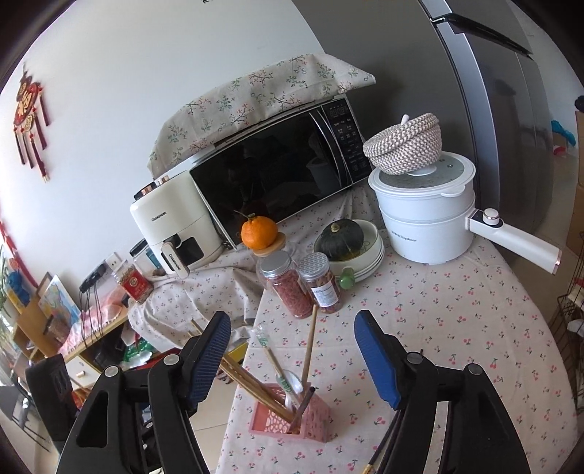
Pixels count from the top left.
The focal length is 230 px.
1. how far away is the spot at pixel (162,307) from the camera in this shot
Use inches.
25.0
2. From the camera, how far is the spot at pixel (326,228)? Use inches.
19.9
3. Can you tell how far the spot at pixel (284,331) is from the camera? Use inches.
18.1
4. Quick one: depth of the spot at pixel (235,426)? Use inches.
12.4
